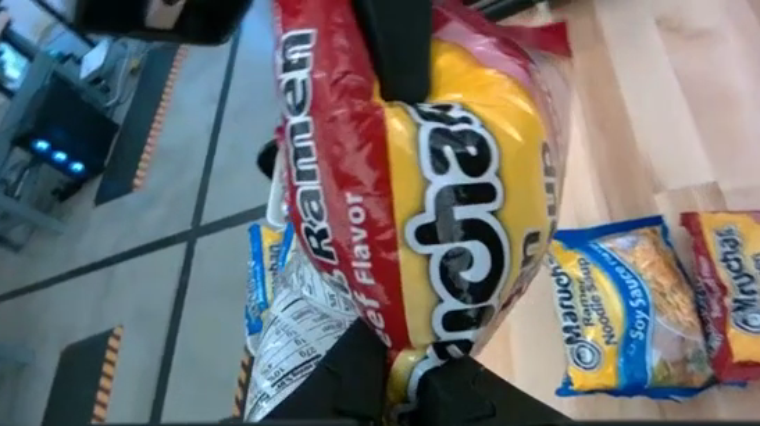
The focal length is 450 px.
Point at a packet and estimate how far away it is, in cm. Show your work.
Position in the image: (625, 300)
Endpoints: (558, 313), (695, 305)
Apparent size = sqrt((695 - 558)^2 + (313 - 305)^2) = 137 px
Real size ≈ 9.2 cm
Depth = focal length * real size / apparent size = 450 * 9.2 / 137 = 30.2 cm
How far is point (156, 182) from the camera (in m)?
2.74
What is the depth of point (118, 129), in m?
3.43
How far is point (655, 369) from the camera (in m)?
0.30
